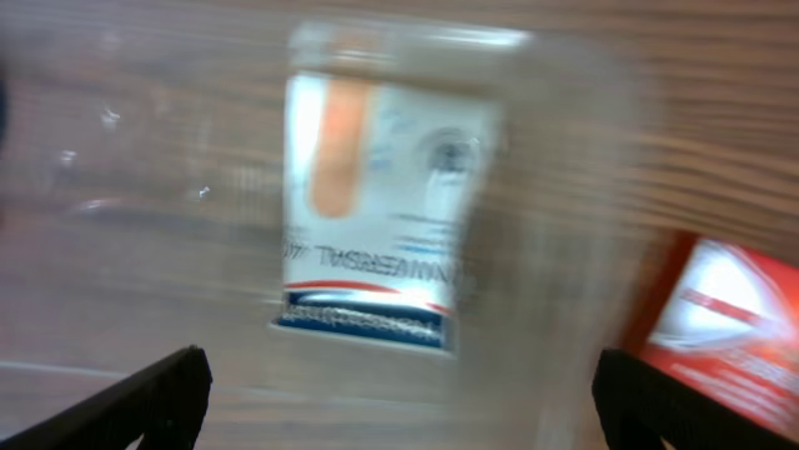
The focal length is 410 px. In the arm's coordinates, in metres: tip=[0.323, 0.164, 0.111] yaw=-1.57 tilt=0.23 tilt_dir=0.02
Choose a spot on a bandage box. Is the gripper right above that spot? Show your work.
Bandage box: pixel (375, 213)
Going straight down, the gripper lands at: (397, 274)
Error right in the image: about -0.009 m
Error up in the image: about 0.024 m
Image right, in the arm's axes = (cos(yaw), sin(yaw)) = (cos(-1.57), sin(-1.57)) = (0.001, -1.000)
Image up, in the arm's axes = (-sin(yaw), cos(yaw)) = (1.000, 0.001)
Move = error right * image right + error up * image up = -0.009 * (0.001, -1.000) + 0.024 * (1.000, 0.001) = (0.024, 0.009) m
New position = tip + move = (0.323, 0.164) + (0.024, 0.009) = (0.347, 0.173) m
Distance to move = sqrt(0.024^2 + 0.009^2) = 0.026 m
Lined up (within 0.02 m)? 0.026 >= 0.02, so no
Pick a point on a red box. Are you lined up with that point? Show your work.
Red box: pixel (712, 325)
Going straight down, the gripper lands at: (397, 274)
Error right in the image: about 0.141 m
Error up in the image: about -0.028 m
Image right, in the arm's axes = (cos(yaw), sin(yaw)) = (cos(-1.57), sin(-1.57)) = (0.001, -1.000)
Image up, in the arm's axes = (-sin(yaw), cos(yaw)) = (1.000, 0.001)
Move = error right * image right + error up * image up = 0.141 * (0.001, -1.000) + (-0.028) * (1.000, 0.001) = (-0.028, -0.141) m
New position = tip + move = (0.323, 0.164) + (-0.028, -0.141) = (0.295, 0.023) m
Distance to move = sqrt((-0.028)^2 + (-0.141)^2) = 0.144 m
Lined up (within 0.02 m)? 0.144 >= 0.02, so no
